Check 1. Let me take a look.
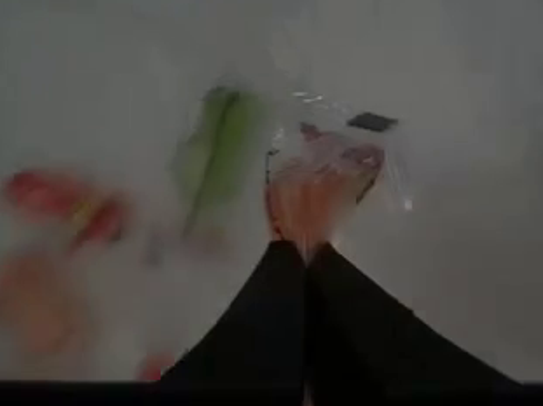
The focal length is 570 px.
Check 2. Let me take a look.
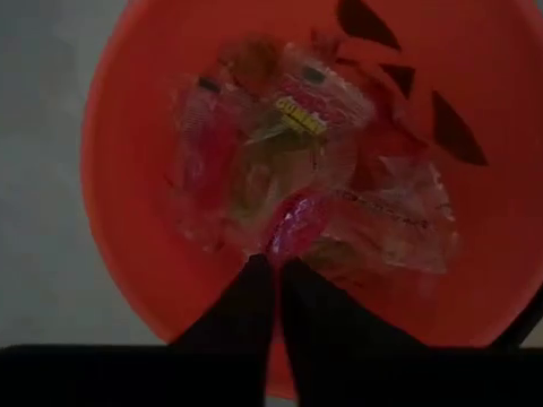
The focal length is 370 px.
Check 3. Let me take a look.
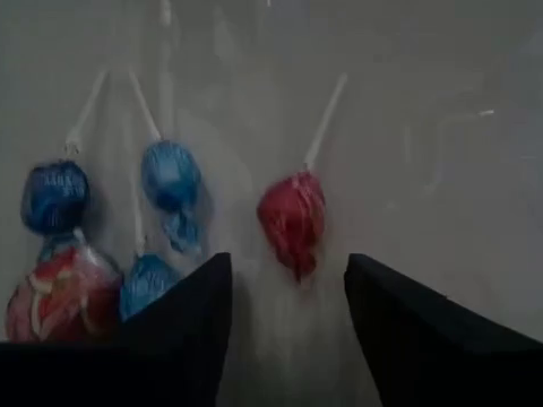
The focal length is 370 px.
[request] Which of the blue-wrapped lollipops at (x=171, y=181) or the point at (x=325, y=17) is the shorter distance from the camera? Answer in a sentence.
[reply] Of the blue-wrapped lollipops at (x=171, y=181) and the point at (x=325, y=17), the shallower in depth is the blue-wrapped lollipops at (x=171, y=181).
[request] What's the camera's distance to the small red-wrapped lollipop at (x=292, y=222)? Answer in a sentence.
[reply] The small red-wrapped lollipop at (x=292, y=222) appears at a camera distance of 4.1 in.
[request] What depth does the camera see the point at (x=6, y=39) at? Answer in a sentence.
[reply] From the viewpoint of this photo, the point at (x=6, y=39) is 7.0 in away.
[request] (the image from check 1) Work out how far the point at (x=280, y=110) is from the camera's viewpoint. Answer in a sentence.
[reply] In camera coordinates, the point at (x=280, y=110) has a depth of 7.6 in.
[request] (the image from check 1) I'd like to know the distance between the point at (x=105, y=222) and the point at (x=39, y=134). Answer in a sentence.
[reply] Measured in 3D, the distance from the point at (x=105, y=222) to the point at (x=39, y=134) is 2.1 in.
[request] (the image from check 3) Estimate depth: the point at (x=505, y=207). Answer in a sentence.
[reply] The camera is separated from the point at (x=505, y=207) by 4.7 in.
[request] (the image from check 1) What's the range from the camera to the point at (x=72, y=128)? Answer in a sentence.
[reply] The distance from the camera to the point at (x=72, y=128) is 9.3 in.
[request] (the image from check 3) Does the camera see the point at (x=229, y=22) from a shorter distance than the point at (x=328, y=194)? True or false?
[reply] False
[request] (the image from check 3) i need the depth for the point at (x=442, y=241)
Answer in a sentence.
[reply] Measured from the camera, the point at (x=442, y=241) is 4.6 in away.
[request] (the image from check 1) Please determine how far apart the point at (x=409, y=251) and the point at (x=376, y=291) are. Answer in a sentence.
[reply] From the point at (x=409, y=251) to the point at (x=376, y=291) it is 3.8 in.
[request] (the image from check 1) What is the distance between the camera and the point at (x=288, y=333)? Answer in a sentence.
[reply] The point at (x=288, y=333) is at a depth of 2.7 in.
